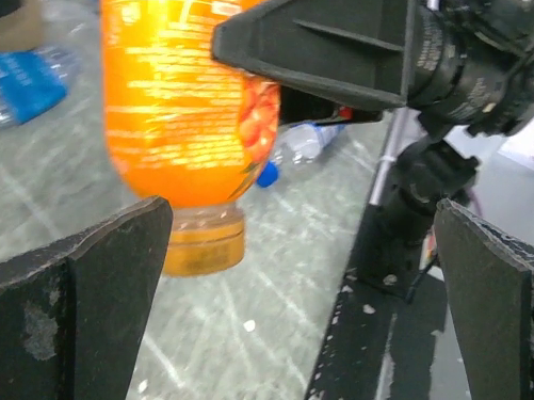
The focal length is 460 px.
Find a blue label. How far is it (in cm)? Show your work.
Location: (30, 86)
Opposite edges: (0, 54), (47, 110)
Span in the image = √((47 - 0)² + (110 - 54)²) = 73 px
Physical span ≈ 8.1 cm
Depth = focal length × physical span / span in the image = 460 × 8.1 / 73 = 51.0 cm
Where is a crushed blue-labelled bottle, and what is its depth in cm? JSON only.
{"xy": [303, 142], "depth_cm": 59.9}
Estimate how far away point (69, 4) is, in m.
0.69
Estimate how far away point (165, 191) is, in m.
0.17
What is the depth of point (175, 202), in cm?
16.8
